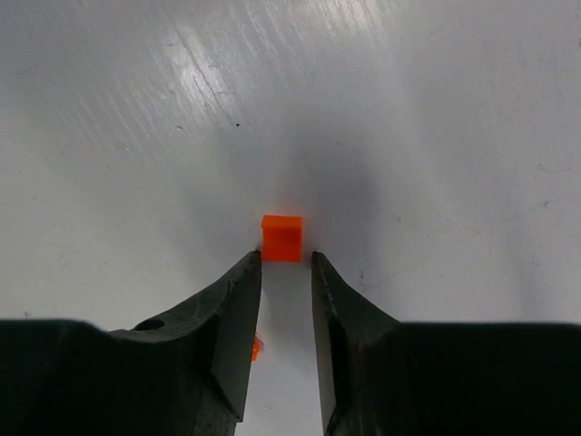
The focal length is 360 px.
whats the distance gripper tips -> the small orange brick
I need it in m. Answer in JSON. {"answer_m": 0.012}
